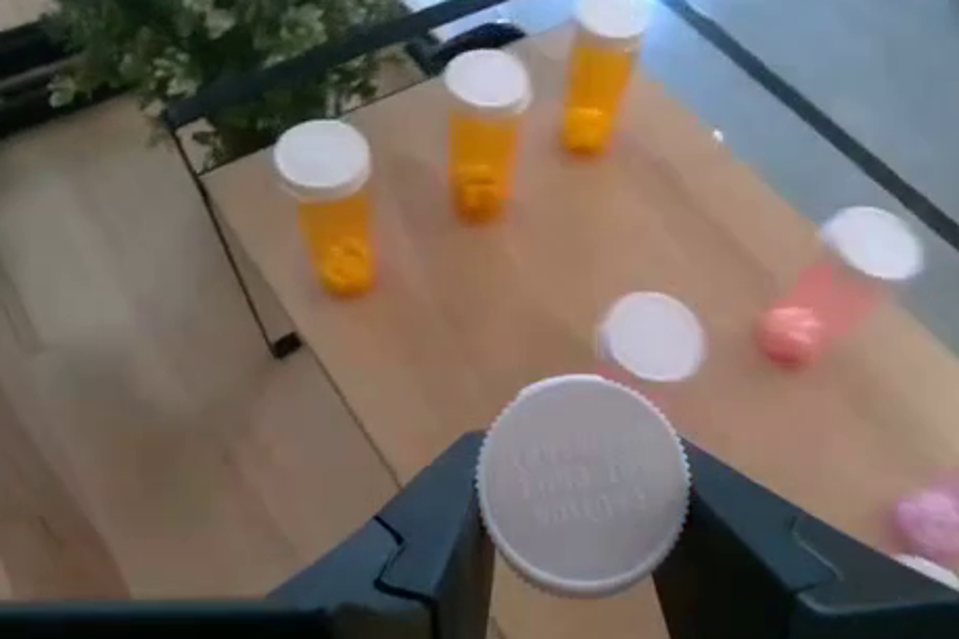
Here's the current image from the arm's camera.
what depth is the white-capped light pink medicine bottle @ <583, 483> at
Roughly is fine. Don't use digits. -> eighty-one millimetres
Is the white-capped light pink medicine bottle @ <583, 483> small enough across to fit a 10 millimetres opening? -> no
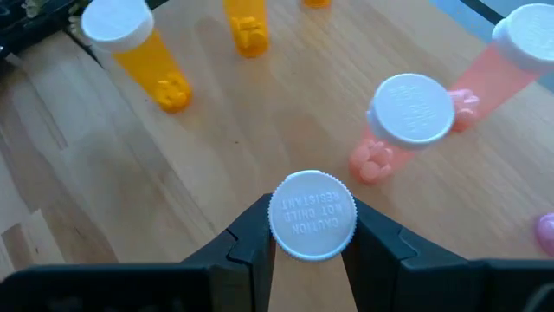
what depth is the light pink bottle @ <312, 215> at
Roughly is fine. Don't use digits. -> eighty-one millimetres
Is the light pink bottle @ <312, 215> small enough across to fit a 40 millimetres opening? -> yes
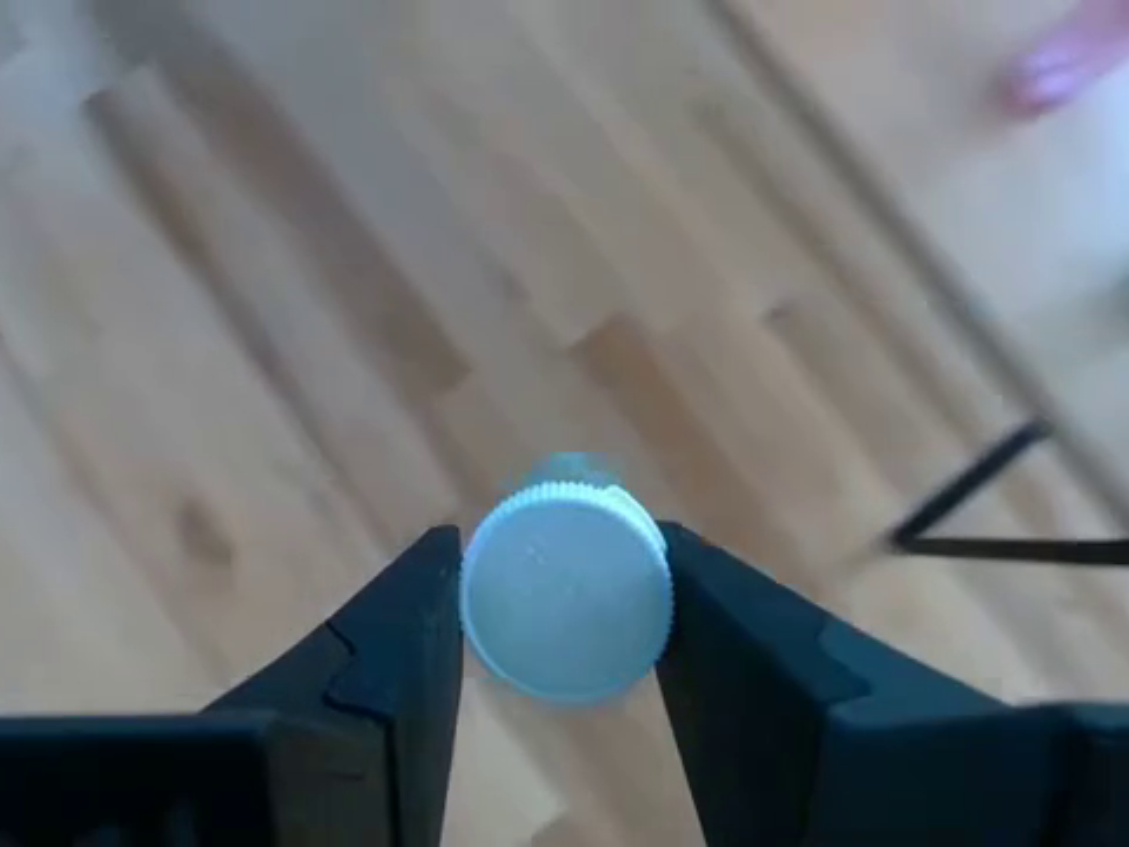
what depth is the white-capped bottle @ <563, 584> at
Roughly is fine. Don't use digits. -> ninety-four millimetres
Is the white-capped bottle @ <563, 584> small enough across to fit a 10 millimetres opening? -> no
